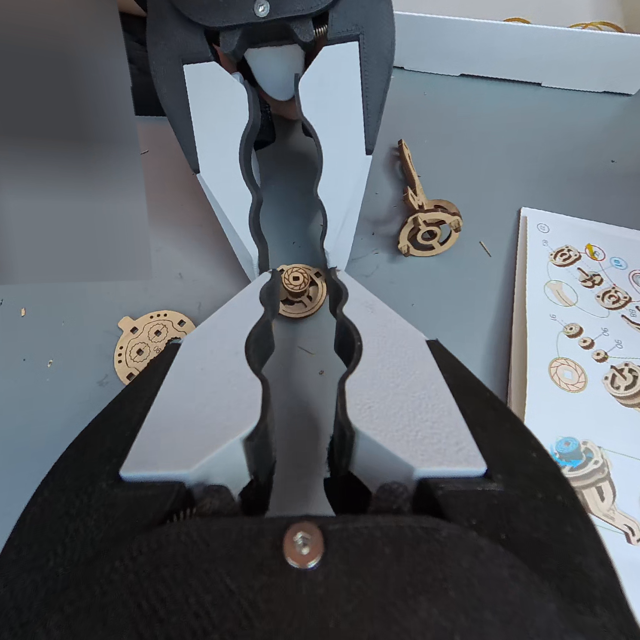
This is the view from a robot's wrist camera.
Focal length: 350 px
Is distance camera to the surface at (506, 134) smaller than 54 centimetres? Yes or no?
yes
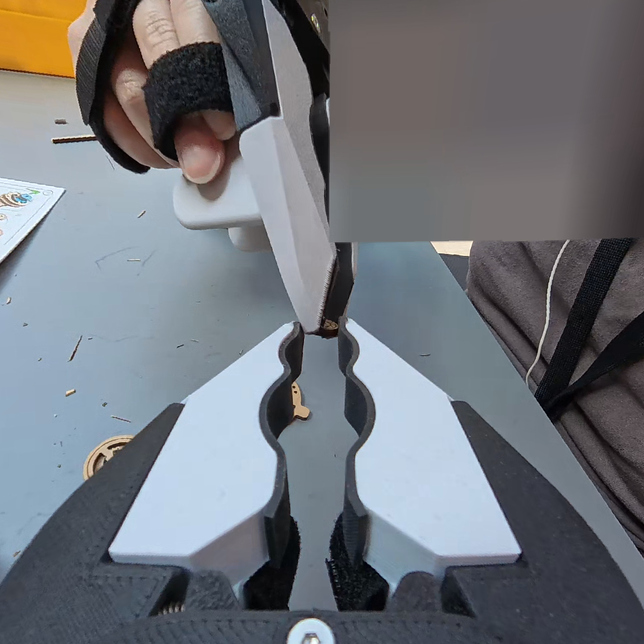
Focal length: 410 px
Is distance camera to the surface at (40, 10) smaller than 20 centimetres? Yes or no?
no
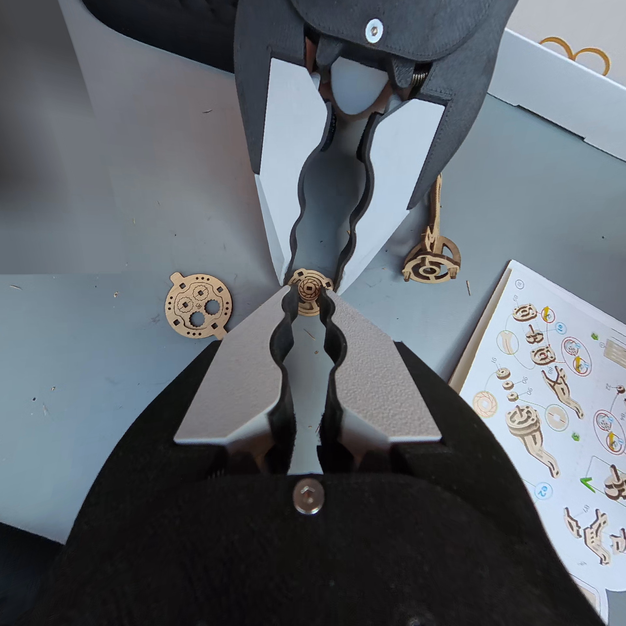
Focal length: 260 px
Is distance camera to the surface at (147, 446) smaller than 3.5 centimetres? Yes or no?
no
